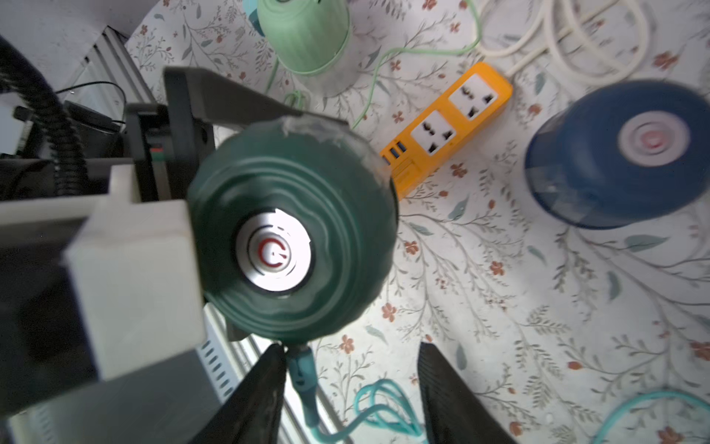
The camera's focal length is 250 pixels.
Measured from the camera, the closer of the spot at pixel column 241, row 391 and the orange power strip at pixel column 449, row 127 is the spot at pixel column 241, row 391.
Seen from the camera, the teal plug at pixel column 301, row 371 lies at a depth of 96 mm.
Depth-wise, of the navy blue grinder at pixel column 622, row 154 and the spot at pixel column 338, row 293, the nearer is the spot at pixel column 338, row 293.
The depth of the spot at pixel column 237, row 23 is 389 mm.
The camera sees the spot at pixel column 435, row 248 at a depth of 278 mm.
The spot at pixel column 452, row 106 lies at roughly 256 mm from the camera.
